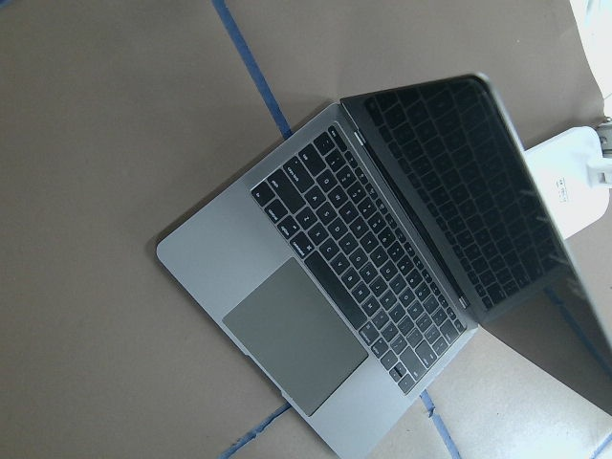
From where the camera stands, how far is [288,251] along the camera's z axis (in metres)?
0.408

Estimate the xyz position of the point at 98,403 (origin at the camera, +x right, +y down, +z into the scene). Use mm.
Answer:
(-167, 137, 356)

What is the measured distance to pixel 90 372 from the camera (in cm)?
35.2

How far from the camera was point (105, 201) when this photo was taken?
1.132 ft

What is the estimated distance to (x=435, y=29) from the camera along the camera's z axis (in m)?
0.456

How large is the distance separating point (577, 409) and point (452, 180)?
1.581 ft

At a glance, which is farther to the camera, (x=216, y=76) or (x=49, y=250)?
(x=216, y=76)

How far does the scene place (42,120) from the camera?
0.323m

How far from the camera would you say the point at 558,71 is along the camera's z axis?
0.535 m

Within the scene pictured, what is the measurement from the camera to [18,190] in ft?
1.052

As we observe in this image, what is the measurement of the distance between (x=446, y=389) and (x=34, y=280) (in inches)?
16.87

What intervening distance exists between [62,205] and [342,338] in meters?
0.273

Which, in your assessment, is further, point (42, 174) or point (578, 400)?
point (578, 400)

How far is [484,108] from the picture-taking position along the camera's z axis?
24.4 centimetres

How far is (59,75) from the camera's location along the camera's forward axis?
0.324 metres

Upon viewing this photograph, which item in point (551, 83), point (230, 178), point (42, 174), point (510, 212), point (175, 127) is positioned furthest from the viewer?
point (551, 83)

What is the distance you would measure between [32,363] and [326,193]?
0.905 feet

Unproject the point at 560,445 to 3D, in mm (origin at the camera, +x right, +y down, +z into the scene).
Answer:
(349, 292, 606)

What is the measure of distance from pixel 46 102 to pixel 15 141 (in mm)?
35

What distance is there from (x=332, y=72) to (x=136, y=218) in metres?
0.219

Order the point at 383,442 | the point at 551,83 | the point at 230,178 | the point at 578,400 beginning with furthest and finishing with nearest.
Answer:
the point at 578,400 > the point at 551,83 > the point at 383,442 > the point at 230,178

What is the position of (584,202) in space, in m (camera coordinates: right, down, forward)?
(0.344, -0.037, 0.548)

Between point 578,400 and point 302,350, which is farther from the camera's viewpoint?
point 578,400
